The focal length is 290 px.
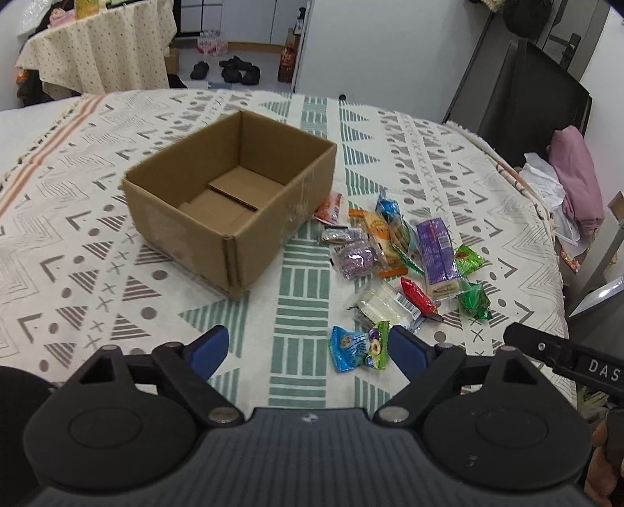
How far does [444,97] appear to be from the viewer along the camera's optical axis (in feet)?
4.54

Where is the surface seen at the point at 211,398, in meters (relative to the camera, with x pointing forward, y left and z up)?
(0.065, 0.025, -0.036)

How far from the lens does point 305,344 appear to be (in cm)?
27.5

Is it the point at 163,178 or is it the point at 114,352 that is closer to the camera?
the point at 114,352

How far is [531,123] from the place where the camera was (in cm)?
55.2

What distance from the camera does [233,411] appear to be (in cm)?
6.0

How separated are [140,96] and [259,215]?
2.037ft

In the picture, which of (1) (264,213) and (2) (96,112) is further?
(2) (96,112)

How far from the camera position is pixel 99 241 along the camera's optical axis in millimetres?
295

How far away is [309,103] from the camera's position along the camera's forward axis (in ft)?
1.94

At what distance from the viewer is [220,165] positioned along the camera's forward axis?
0.37 meters

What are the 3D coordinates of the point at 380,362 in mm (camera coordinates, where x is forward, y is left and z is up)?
(255, -67, -97)

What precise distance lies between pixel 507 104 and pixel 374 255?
2.079ft

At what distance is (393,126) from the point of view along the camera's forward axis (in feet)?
1.91

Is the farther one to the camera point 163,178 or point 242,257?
point 163,178

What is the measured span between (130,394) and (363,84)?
1.70 metres

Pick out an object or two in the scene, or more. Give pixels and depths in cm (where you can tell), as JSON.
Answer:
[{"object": "patterned cloth", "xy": [78, 242], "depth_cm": 28.7}, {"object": "red bar", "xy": [417, 296], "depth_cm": 30.4}, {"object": "blue packet", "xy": [357, 349], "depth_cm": 26.1}, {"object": "long purple pack", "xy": [435, 246], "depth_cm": 34.9}, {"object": "open cardboard box", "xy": [230, 211], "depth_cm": 35.4}, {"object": "clear white pack", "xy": [384, 306]}]

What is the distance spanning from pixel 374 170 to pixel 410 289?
24.4 cm
